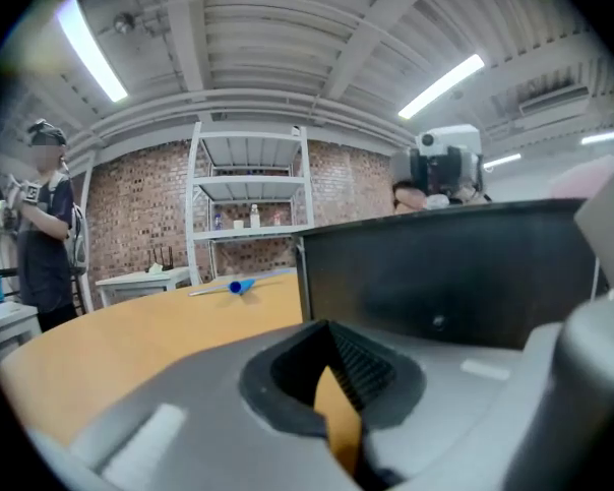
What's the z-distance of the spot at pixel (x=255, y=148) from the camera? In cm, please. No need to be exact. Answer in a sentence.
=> Looking through the camera, the spot at pixel (x=255, y=148) is about 132 cm away.
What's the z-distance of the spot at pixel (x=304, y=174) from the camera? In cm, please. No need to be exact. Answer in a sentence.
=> Looking through the camera, the spot at pixel (x=304, y=174) is about 126 cm away.
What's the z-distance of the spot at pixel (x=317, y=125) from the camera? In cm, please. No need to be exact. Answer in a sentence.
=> Looking through the camera, the spot at pixel (x=317, y=125) is about 190 cm away.
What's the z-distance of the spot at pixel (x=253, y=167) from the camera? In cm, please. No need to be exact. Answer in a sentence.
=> Looking through the camera, the spot at pixel (x=253, y=167) is about 162 cm away.
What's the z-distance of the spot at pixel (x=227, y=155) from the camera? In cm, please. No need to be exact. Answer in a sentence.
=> Looking through the camera, the spot at pixel (x=227, y=155) is about 133 cm away.
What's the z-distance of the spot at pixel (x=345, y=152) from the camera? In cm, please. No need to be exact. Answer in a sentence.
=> Looking through the camera, the spot at pixel (x=345, y=152) is about 206 cm away.
